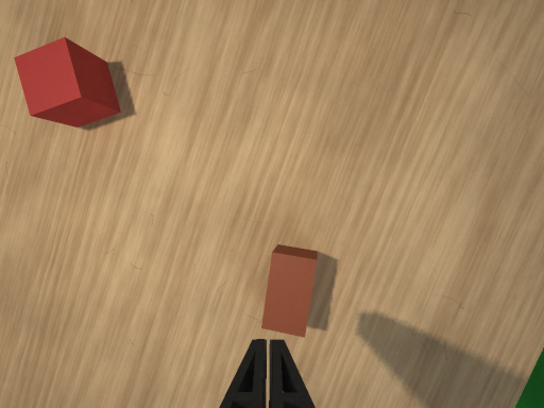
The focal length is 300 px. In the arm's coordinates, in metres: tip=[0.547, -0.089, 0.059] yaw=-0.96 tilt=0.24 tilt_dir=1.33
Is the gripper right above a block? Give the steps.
Block: pixel (289, 290)
Spot straight below the gripper: (286, 295)
Gap right in the image: about 0.001 m
Gap up in the image: about 0.004 m
Image right, in the arm's axes = (cos(yaw), sin(yaw)) = (cos(-0.96), sin(-0.96)) = (0.574, -0.819)
Image up, in the arm's axes = (-sin(yaw), cos(yaw)) = (0.819, 0.574)
Move = gap right * image right + gap up * image up = 0.001 * (0.574, -0.819) + 0.004 * (0.819, 0.574) = (0.004, 0.001) m
Target = tip + move = (0.547, -0.089) + (0.004, 0.001) = (0.551, -0.088) m
Distance to move = sqrt(0.004^2 + 0.001^2) = 0.004 m
Lined up (within 0.02 m)? 0.004 < 0.02, so yes
